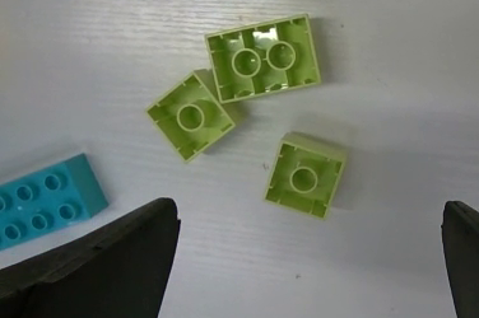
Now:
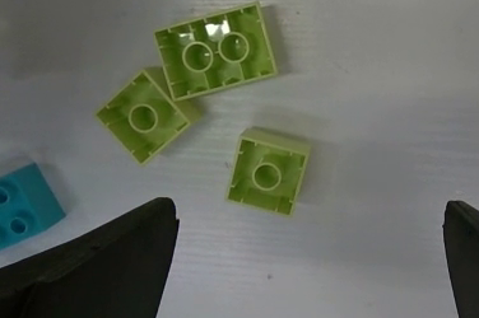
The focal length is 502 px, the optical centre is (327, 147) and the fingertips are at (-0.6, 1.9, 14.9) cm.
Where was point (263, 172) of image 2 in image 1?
[300, 175]
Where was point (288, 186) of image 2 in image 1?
[323, 190]
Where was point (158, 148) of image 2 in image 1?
[202, 147]
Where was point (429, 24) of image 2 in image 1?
[467, 43]
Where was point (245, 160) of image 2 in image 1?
[284, 163]
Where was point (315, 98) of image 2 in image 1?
[354, 108]
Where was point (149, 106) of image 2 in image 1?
[197, 106]
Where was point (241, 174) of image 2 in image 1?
[279, 177]
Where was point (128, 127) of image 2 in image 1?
[175, 126]
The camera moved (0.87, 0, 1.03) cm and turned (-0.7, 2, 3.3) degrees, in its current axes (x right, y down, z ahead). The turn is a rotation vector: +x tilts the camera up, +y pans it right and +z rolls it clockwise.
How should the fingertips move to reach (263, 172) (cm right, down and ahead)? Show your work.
In image 1: (300, 175)
Lens distortion: small
Without the rotation = (300, 175) rotated by (0.7, -2, -3.3) degrees = (284, 171)
Disparity in x = 284 - 263 = 21 px
Pixels from centre = 284 - 327 = -43 px
Depth = (focal length · move right - pixels from centre · move ahead) / disparity = (502 · 0.87 - (-43) · 1.03) / 21 = (436.74 - (-44.29)) / 21 = 481.03 / 21 = 22.9 cm
Right of the camera = (x - centre x) · depth / focal length = (263 - 327) · 22.9 / 502 = -2.9 cm
Down from the camera = (y - centre y) · depth / focal length = (172 - 147) · 22.9 / 502 = 1.1 cm
From the fingertips = (right, down, depth) - fingertips = (-2.9, 1.1, 22.9) - (-0.6, 1.9, 14.9) = (-2.3, -0.8, 8.0) cm
Between the fingers? no
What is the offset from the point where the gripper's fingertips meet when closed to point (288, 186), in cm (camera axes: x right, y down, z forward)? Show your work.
In image 1: (323, 190)
Lens distortion: small
Without the rotation = (323, 190) rotated by (0.7, -2, -3.3) degrees = (308, 185)
Disparity in x = 308 - 288 = 20 px
Pixels from centre = 308 - 327 = -19 px
Depth = (focal length · move right - pixels from centre · move ahead) / disparity = (502 · 0.87 - (-19) · 1.03) / 20 = (436.74 - (-19.57)) / 20 = 456.31 / 20 = 22.8 cm
Right of the camera = (x - centre x) · depth / focal length = (288 - 327) · 22.8 / 502 = -1.8 cm
Down from the camera = (y - centre y) · depth / focal length = (186 - 147) · 22.8 / 502 = 1.8 cm
From the fingertips = (right, down, depth) - fingertips = (-1.8, 1.8, 22.8) - (-0.6, 1.9, 14.9) = (-1.2, -0.1, 7.9) cm
Between the fingers? no
